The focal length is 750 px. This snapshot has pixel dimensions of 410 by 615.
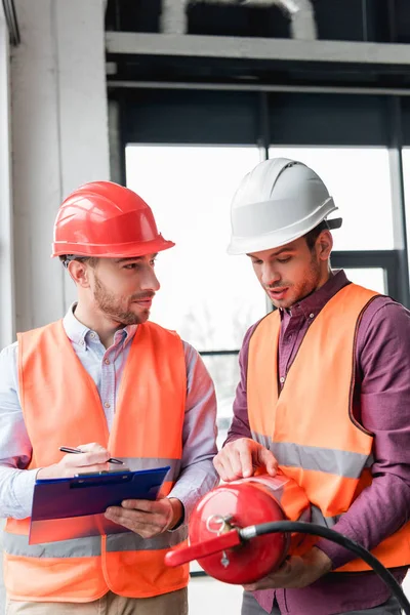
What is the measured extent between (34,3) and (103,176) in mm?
1014

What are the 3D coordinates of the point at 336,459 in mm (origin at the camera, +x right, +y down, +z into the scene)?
(290, 335, 1643)

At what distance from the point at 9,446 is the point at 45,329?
0.35 m

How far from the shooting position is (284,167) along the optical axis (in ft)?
6.07

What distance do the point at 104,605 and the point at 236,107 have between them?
136 inches

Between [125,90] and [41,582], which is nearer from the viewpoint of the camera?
[41,582]

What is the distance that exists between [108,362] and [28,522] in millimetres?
456

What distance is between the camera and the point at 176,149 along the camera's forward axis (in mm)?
4562

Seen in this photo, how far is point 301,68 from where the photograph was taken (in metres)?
4.52

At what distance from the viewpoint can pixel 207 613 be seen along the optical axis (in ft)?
13.2

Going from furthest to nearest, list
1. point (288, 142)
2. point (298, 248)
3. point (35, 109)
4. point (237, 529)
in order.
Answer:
point (288, 142)
point (35, 109)
point (298, 248)
point (237, 529)

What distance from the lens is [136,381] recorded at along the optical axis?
6.56 ft

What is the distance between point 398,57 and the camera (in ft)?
15.1

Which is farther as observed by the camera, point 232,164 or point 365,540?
point 232,164

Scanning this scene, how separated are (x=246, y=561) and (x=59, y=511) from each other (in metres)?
0.50

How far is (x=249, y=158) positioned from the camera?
464 cm

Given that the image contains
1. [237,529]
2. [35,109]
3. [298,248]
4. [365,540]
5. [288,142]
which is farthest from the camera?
[288,142]

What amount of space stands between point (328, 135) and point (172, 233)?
3.89 feet

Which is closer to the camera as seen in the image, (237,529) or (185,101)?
(237,529)

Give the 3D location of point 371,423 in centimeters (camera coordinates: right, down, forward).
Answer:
(37, 26, 164)

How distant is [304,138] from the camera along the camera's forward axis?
472 centimetres

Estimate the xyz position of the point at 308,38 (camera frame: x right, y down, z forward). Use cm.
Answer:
(63, -163, 453)

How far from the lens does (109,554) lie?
1.87 m
